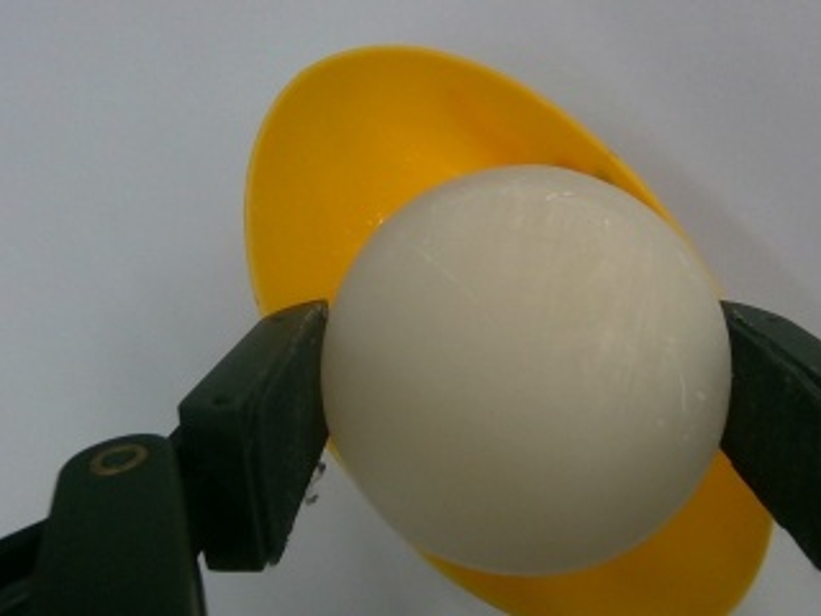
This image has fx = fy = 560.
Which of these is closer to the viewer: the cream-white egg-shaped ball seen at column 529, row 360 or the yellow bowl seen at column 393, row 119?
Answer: I'd say the cream-white egg-shaped ball.
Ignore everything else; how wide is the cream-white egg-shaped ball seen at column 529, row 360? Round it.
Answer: Best guess: 6 cm.
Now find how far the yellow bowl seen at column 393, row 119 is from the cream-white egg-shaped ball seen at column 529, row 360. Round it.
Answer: I'd say 7 cm.
